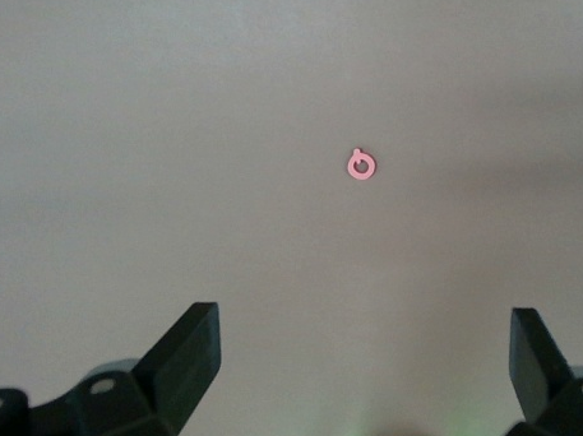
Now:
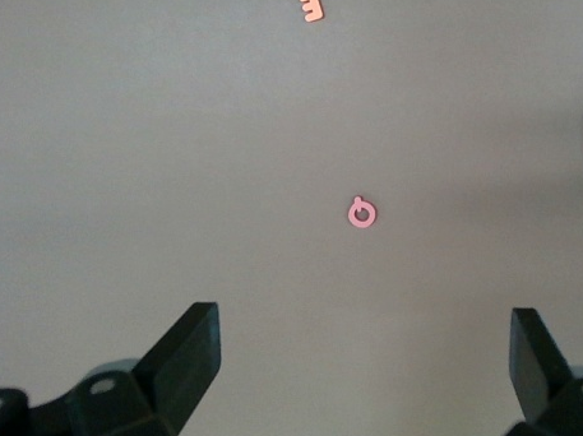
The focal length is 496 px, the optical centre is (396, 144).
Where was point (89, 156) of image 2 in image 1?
[85, 108]
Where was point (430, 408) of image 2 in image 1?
[430, 357]
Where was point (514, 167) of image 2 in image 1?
[515, 118]
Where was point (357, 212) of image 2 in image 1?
[357, 164]
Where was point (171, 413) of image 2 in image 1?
on the gripper
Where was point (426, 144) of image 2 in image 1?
[426, 95]
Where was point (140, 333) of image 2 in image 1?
[143, 285]
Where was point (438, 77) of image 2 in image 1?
[438, 25]
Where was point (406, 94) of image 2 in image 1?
[405, 44]
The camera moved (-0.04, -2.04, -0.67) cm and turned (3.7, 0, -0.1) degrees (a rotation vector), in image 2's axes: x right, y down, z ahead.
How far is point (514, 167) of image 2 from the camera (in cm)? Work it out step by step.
Match in image 1: (515, 118)
Lens distortion: small
With the camera's turn undone = (515, 118) rotated by (-3.7, 0, 0.1) degrees = (515, 150)
Disparity in y = 150 - 167 = -17 px
Pixels from centre = 150 - 144 = 6 px
Depth = (focal length · move down - pixels from centre · move ahead) / disparity = (496 · (-2.04) - 6 · (-0.67)) / (-17) = (-1011.84 - (-4.02)) / (-17) = -1007.82 / (-17) = 59.3 cm
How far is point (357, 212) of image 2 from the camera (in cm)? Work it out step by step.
Match in image 1: (357, 164)
Lens distortion: small
With the camera's turn undone = (357, 164) rotated by (-3.7, 0, 0.1) degrees = (357, 196)
Disparity in y = 196 - 212 = -16 px
Pixels from centre = 196 - 144 = 52 px
Depth = (focal length · move down - pixels from centre · move ahead) / disparity = (496 · (-2.04) - 52 · (-0.67)) / (-16) = (-1011.84 - (-34.84)) / (-16) = -977 / (-16) = 61.1 cm
